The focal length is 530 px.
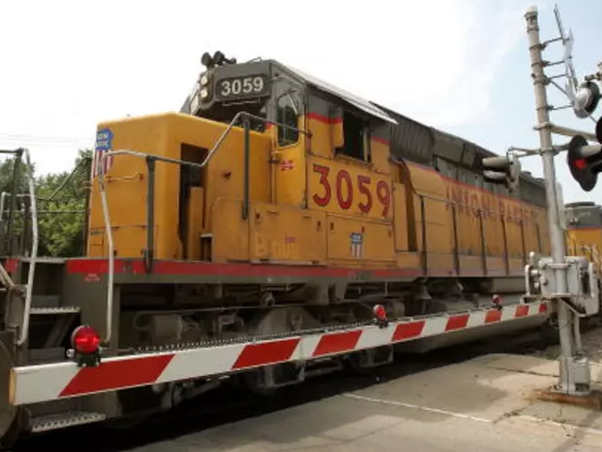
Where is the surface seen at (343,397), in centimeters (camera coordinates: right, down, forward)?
(47, 188, 579)

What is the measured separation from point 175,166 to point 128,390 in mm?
2060

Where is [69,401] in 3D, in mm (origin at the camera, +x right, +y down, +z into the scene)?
(-1710, 1293, 3879)

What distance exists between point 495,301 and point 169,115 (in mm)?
5730

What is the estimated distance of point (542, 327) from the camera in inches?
500

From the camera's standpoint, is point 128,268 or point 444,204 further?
point 444,204

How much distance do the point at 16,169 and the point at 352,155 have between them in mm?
3795

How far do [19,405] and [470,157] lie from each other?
928 centimetres

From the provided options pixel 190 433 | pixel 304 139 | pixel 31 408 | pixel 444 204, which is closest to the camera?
pixel 31 408

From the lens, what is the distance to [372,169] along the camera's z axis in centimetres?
675

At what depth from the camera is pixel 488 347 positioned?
34.1 feet

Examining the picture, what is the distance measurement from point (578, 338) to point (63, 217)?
92.7 ft

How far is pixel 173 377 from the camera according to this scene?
3869 millimetres

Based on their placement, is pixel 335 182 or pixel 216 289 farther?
pixel 335 182

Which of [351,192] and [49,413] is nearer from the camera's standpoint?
[49,413]

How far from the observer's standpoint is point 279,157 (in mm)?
5872

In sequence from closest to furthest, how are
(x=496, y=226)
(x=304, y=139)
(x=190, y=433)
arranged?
1. (x=190, y=433)
2. (x=304, y=139)
3. (x=496, y=226)

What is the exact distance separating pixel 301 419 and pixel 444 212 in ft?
16.0

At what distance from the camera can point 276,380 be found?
544cm

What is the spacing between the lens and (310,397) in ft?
20.0

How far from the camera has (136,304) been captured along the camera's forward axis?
461 centimetres

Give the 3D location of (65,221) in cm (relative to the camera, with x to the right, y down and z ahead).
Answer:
(-1319, -26, 2943)

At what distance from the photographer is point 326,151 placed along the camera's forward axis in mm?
5998
